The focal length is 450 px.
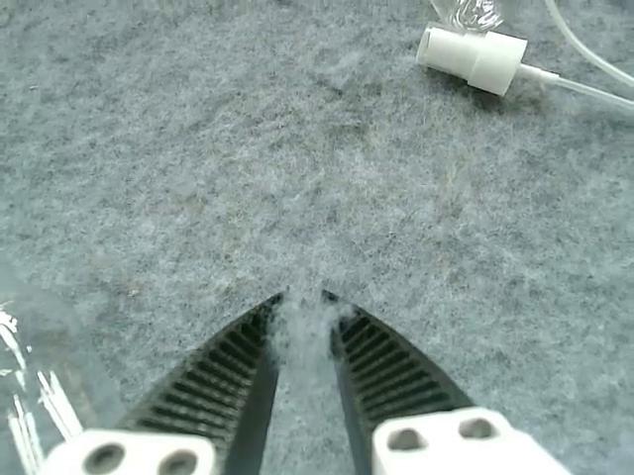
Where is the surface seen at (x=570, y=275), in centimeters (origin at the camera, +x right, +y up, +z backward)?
(9.5, -1.5, -16.9)

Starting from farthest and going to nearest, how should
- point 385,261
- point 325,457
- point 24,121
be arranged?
point 24,121 → point 385,261 → point 325,457

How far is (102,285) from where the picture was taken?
166 mm

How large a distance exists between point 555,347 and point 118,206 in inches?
6.79

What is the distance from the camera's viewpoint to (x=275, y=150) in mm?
187

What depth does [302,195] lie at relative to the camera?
0.591 feet

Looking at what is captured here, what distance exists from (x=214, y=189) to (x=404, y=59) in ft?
0.344

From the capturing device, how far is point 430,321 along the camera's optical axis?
16.3 centimetres

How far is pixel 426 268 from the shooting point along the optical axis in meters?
0.170

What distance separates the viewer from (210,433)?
8.2 centimetres

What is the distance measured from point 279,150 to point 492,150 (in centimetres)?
8.9

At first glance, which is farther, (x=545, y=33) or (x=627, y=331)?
(x=545, y=33)

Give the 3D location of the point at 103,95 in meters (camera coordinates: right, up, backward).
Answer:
(-0.093, 0.061, -0.197)

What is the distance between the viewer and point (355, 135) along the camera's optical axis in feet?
0.625

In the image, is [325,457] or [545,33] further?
[545,33]

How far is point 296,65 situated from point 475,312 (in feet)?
0.428

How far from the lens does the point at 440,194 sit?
18.1 cm

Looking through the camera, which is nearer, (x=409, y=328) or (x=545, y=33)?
(x=409, y=328)

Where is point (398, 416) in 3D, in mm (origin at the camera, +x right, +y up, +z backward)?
(16, -34, -86)

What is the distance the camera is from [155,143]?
188mm

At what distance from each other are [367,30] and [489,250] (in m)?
0.117

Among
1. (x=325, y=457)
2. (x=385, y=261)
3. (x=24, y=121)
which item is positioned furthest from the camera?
(x=24, y=121)

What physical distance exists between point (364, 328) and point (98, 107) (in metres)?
0.154
